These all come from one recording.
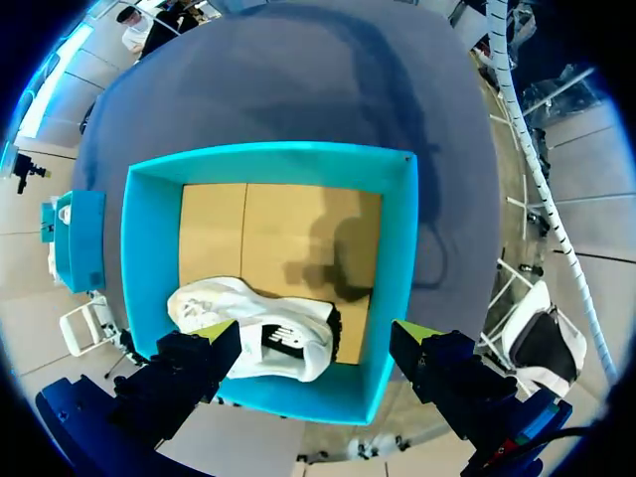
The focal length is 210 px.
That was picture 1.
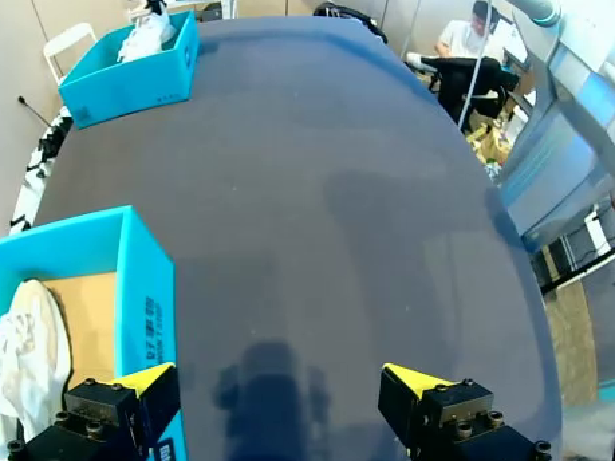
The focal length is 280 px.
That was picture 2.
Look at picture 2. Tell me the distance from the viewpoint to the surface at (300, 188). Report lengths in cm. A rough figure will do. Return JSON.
{"answer_cm": 45}
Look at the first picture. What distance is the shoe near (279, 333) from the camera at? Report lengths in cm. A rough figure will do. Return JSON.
{"answer_cm": 28}
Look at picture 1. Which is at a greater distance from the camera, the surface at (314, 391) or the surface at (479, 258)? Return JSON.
{"answer": "surface at (479, 258)"}
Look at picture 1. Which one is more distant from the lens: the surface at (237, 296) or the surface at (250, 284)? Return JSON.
{"answer": "surface at (250, 284)"}
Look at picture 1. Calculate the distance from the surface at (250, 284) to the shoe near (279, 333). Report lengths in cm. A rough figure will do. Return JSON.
{"answer_cm": 9}
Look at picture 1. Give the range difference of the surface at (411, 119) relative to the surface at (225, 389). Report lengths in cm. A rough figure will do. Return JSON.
{"answer_cm": 7}
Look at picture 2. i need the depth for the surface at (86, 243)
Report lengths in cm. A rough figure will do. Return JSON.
{"answer_cm": 26}
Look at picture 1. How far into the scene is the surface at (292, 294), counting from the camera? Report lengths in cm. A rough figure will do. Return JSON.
{"answer_cm": 32}
